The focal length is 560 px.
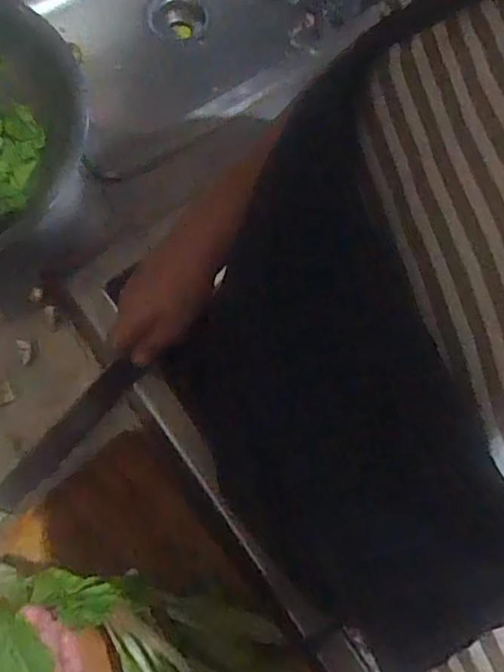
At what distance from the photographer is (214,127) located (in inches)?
23.83

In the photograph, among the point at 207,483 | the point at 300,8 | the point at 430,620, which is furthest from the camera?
the point at 300,8

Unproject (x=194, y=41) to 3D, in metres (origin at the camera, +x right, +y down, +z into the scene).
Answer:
(-0.098, -0.505, 0.889)

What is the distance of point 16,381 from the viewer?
516 mm

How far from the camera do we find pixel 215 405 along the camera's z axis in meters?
0.453

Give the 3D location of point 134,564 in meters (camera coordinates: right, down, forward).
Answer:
(-0.094, 0.174, 0.462)

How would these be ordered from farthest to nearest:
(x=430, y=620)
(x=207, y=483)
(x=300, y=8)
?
1. (x=300, y=8)
2. (x=207, y=483)
3. (x=430, y=620)

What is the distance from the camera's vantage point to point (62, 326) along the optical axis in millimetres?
529

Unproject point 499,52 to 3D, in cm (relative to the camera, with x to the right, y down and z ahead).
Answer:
(8.8, -10.1, 19.6)

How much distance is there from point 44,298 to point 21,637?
283 mm

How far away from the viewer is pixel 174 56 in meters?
0.875

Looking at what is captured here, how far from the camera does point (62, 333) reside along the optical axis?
20.73 inches

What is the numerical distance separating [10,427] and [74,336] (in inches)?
3.90

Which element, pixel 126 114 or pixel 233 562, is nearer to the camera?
pixel 233 562

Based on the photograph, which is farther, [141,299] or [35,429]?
[35,429]

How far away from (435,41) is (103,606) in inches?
14.33

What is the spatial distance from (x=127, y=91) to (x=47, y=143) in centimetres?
36.3

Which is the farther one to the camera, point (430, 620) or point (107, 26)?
point (107, 26)

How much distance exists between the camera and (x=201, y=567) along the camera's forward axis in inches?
18.51

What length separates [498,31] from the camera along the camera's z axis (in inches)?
7.66

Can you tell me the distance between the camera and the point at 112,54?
2.698 feet

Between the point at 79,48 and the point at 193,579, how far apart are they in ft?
2.488

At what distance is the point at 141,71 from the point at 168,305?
62.0 cm
